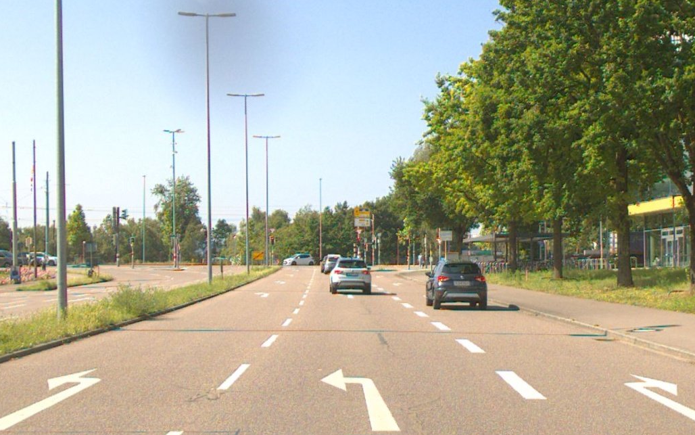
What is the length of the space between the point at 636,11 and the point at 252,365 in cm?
1924

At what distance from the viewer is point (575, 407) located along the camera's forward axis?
1109cm

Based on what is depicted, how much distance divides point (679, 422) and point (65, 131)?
16362 millimetres

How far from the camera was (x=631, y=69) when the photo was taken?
34918mm

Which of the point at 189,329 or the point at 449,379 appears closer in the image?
the point at 449,379

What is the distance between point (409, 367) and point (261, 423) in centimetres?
511

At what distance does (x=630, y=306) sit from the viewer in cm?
3038

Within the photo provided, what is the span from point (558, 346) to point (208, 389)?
8386 millimetres

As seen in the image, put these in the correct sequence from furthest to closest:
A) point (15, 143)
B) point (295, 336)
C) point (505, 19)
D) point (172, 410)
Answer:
point (15, 143), point (505, 19), point (295, 336), point (172, 410)

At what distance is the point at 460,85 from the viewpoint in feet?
210

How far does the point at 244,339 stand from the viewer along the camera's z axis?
1982 cm

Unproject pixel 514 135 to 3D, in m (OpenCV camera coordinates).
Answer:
(6.44, -3.00, 41.85)

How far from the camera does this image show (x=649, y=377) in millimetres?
14123

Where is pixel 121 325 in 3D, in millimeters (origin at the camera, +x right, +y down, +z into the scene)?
(-4833, 2222, 23746)

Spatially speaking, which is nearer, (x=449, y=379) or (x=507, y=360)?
(x=449, y=379)

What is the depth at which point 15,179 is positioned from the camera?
81374 mm

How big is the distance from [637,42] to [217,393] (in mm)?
24117

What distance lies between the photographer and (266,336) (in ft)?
67.7

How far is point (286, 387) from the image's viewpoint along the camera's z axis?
12627 mm

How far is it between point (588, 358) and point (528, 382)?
375 centimetres

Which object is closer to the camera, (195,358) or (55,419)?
(55,419)

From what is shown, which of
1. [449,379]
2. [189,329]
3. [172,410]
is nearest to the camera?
[172,410]

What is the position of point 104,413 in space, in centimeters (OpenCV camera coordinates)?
(-234, 180, 1066)
